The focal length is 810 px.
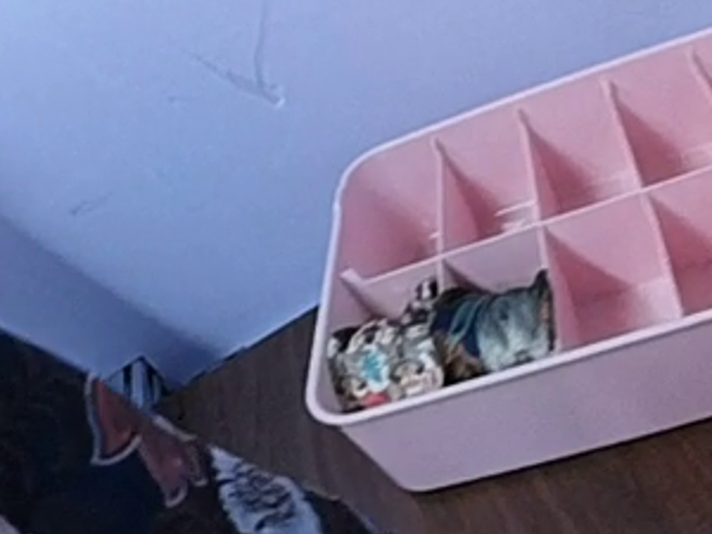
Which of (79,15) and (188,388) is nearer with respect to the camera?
(79,15)

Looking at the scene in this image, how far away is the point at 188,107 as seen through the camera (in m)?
0.57

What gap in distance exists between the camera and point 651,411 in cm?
35.8

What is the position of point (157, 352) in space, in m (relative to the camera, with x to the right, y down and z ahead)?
(-0.167, 0.071, 0.663)

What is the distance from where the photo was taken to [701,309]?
0.41 m

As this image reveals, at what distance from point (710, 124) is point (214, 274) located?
0.39 m

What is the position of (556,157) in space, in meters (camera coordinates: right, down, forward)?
(0.130, -0.072, 0.513)

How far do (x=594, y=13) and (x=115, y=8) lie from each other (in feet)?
1.17

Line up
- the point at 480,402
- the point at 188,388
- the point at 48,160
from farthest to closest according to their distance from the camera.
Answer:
the point at 188,388
the point at 48,160
the point at 480,402

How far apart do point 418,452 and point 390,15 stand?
323 millimetres

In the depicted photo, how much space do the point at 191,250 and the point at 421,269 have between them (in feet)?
0.78

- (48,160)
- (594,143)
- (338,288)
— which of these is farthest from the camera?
(48,160)

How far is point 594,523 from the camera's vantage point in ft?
1.18

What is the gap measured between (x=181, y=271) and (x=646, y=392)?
39.6 centimetres

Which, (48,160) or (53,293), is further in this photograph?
(53,293)

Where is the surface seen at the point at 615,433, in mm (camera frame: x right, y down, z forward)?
(127, 80, 374)

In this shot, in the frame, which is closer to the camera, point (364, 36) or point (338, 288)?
point (338, 288)

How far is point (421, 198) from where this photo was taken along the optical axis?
1.786ft

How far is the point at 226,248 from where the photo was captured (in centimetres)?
62.9

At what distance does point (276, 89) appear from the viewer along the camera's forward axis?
1.885 feet

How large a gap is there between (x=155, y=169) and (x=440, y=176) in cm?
21.5

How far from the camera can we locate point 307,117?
590 millimetres

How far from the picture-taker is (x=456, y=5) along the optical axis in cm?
56.9
